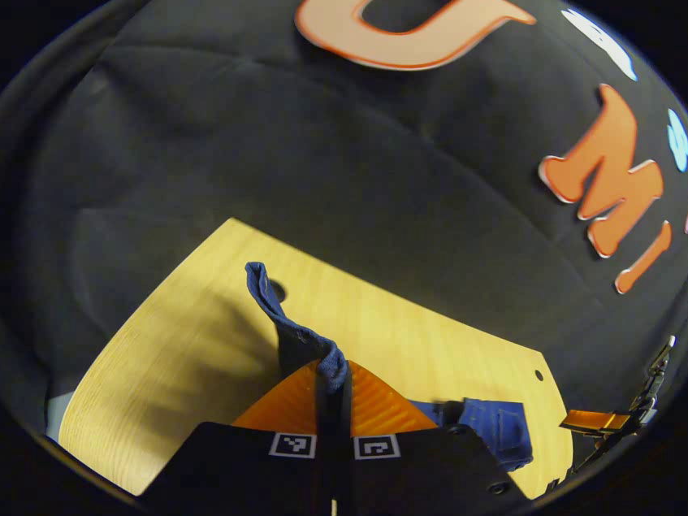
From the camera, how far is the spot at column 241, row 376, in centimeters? 27.1 centimeters.
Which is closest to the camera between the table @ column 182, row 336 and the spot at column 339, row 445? The spot at column 339, row 445.
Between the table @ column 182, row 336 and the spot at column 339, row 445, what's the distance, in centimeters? 29.3 centimeters.
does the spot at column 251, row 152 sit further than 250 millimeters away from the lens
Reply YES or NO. YES.
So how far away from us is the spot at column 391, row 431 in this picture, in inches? 2.8 inches.
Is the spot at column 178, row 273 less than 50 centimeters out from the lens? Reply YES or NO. YES.
